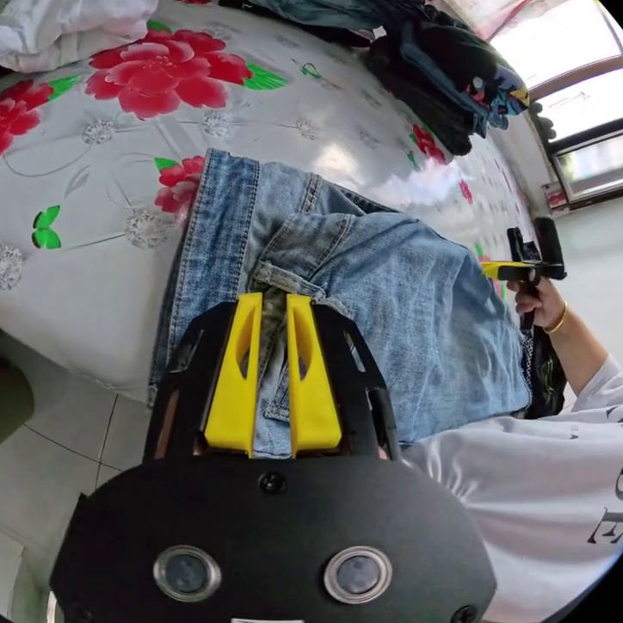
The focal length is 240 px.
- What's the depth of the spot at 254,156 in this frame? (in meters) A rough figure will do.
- I'd estimate 0.22 m.
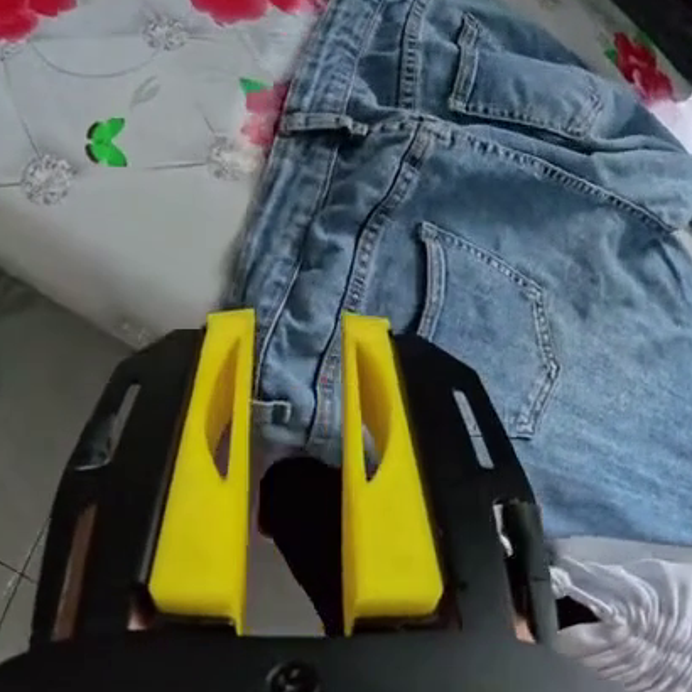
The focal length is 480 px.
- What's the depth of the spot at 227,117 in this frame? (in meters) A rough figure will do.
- I'd estimate 0.32 m.
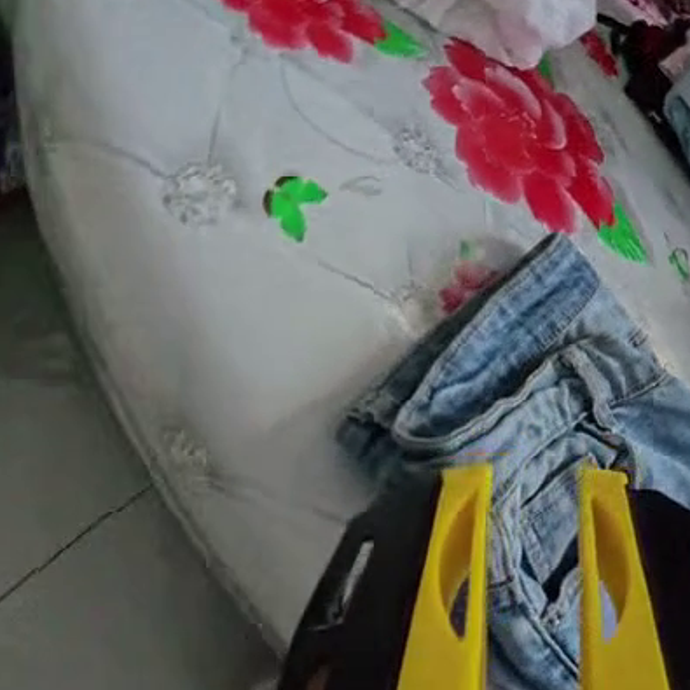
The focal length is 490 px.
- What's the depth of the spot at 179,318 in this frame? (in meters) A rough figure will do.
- I'd estimate 0.24 m.
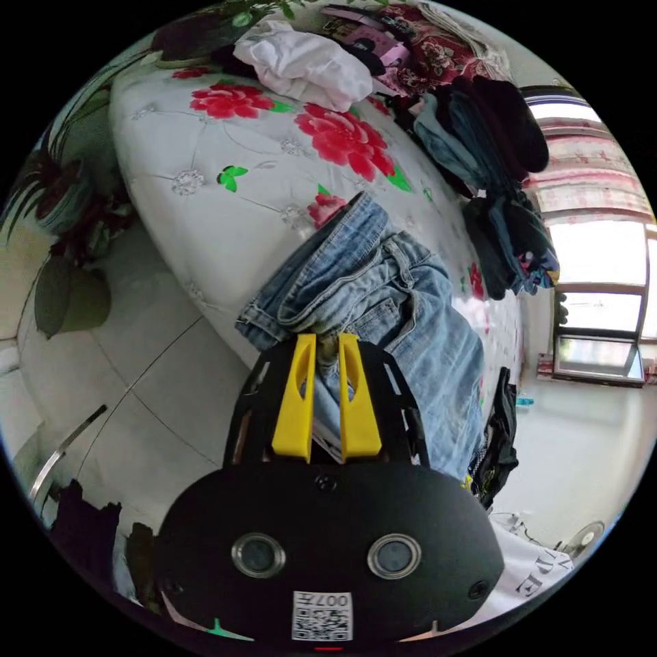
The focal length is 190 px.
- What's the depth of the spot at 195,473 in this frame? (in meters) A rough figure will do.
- I'd estimate 0.75 m.
